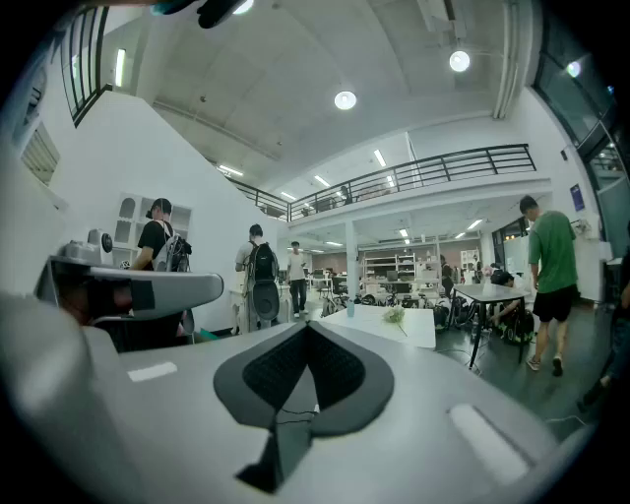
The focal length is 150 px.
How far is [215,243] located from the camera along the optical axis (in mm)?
2022

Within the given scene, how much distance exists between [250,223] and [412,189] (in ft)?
11.390

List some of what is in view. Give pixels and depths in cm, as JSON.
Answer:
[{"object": "table", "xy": [422, 334], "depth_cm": 56.5}]

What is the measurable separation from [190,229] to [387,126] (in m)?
5.160

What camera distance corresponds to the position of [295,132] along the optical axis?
4.428m

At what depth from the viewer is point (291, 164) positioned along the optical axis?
5.424 m

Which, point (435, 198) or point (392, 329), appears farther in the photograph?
point (435, 198)

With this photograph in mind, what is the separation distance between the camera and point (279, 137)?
4620 mm

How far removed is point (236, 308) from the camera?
208.4 cm

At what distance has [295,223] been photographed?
4.978m

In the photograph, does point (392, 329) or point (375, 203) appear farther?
point (375, 203)

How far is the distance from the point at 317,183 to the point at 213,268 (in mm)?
6619

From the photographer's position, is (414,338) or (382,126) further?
(382,126)

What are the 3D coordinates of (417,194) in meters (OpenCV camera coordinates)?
(2.283, -1.184, 2.713)

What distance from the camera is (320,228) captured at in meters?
4.667

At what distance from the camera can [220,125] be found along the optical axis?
12.388 ft

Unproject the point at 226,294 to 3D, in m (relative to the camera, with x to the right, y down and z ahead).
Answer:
(-1.328, 0.713, 2.071)

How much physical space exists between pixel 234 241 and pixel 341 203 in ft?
11.172
